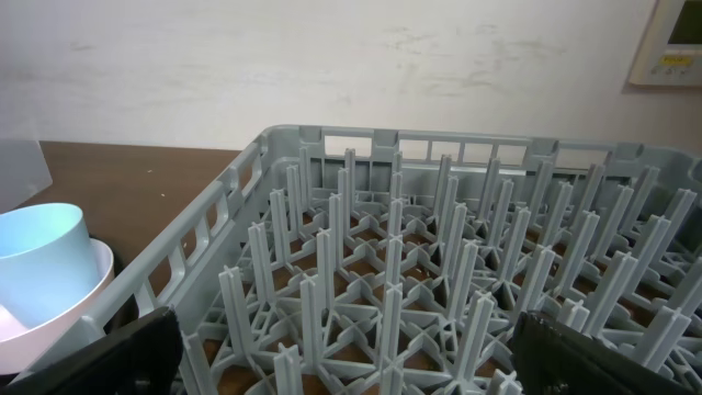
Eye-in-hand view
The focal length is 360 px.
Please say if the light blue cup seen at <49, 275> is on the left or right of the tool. left
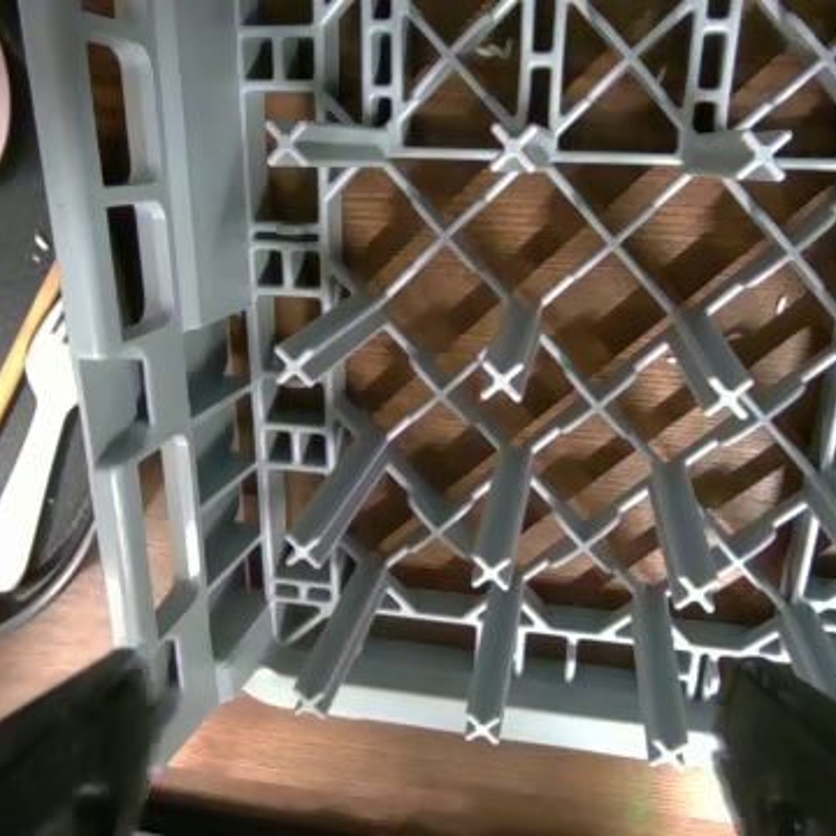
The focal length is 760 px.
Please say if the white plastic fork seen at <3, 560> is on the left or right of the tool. left
